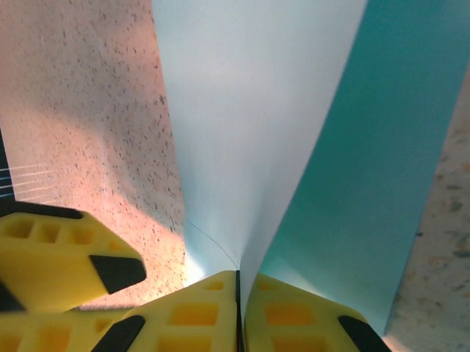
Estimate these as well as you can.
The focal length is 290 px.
Q: Determine the left-right offset of the paper @ (242,110) from the fingertips.
A: right by 1 mm
Q: Up or down, going by the wrist camera, to point the end effector at the paper @ (242,110)?
A: up
Q: In gripper-forward terms, how far away is the paper @ (242,110) from the tips?
A: 40 mm
